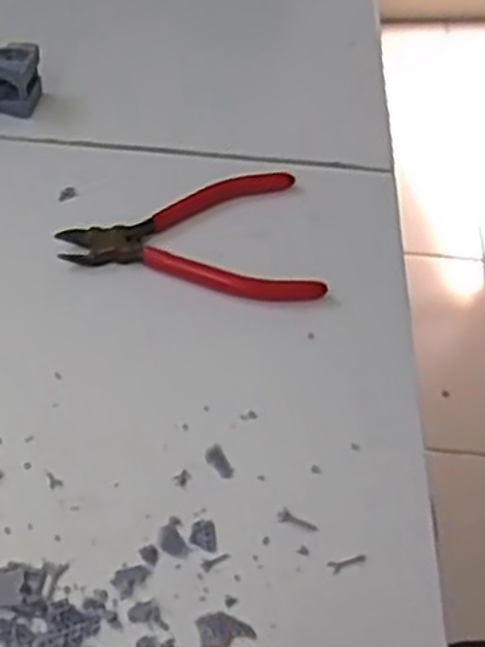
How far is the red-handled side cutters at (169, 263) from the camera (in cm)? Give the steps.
Edge pixels: (56, 234), (327, 291)
Physical size ≈ 13.8 cm
Apparent size = √((327 − 56)² + (291 − 234)²) = 277 px
Focal length ≈ 900 px
Distance from the camera = focal length × physical size ÷ apparent size = 900 × 13.8 ÷ 277 = 44.8 cm
